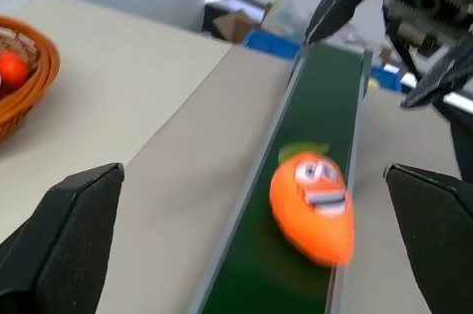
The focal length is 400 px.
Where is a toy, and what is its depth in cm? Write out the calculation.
Position in the image: (312, 212)
Opposite edges: (272, 211), (351, 203)
Span in the image = √((351 − 272)² + (211 − 203)²) = 79 px
Physical span ≈ 5.7 cm
Depth = focal length × physical span ÷ span in the image = 400 × 5.7 ÷ 79 = 28.9 cm
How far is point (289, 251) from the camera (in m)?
0.282
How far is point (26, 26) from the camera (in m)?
0.466
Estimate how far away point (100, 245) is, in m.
0.084
